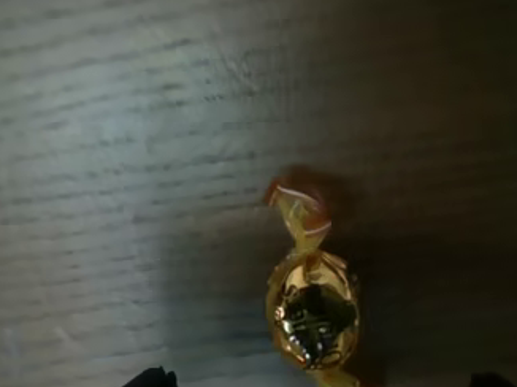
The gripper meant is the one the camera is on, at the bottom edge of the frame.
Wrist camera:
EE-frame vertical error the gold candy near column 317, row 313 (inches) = up by 0.4
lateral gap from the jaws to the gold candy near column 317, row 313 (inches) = left by 0.1
